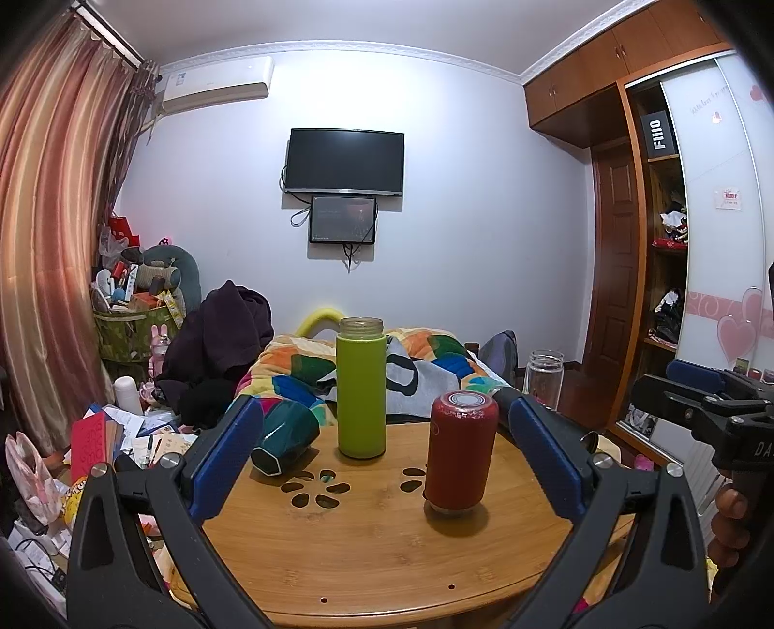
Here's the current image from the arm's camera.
1. Estimate the distance between the camera and the green bottle.
13.6 inches
2. How far off is the red cup seen at 460,452 from whoever took this picture?
8.8 inches
3. What would you say the width of the green bottle is?
2.4 inches
4. Which is farther away in this picture, the wooden table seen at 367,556 or the teal cup seen at 286,438?
the teal cup
5. Checking: how far is the green bottle seen at 362,387 from the wooden table?
7.7 inches
